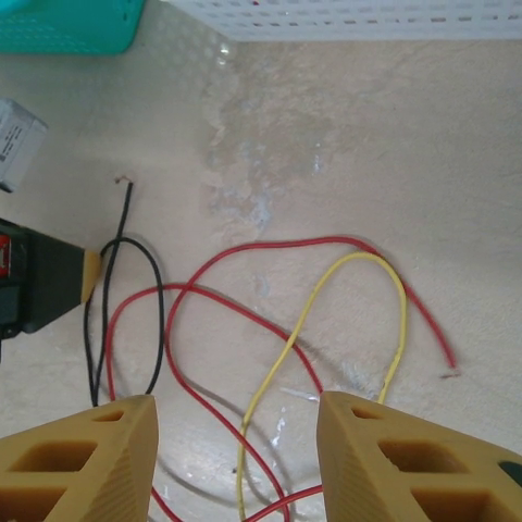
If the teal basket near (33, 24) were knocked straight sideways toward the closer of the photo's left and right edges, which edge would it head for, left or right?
left

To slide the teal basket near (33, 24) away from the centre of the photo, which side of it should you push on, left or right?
right

